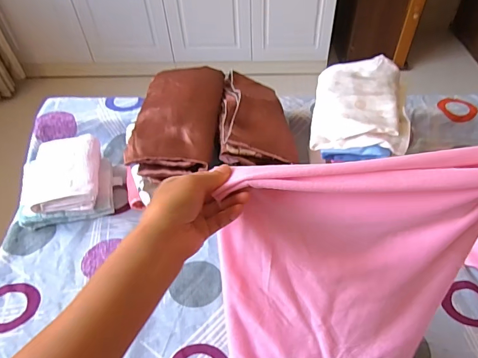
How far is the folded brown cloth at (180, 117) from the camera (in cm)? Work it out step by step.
Endpoints: (163, 71), (162, 181)
Actual span ~ 21.1 cm
Span in the image = sqrt((163 - 162)**2 + (181 - 71)**2) = 110 px
Focal length ~ 370 px
Distance from the camera = focal length * actual span / span in the image = 370 * 21.1 / 110 = 71.0 cm
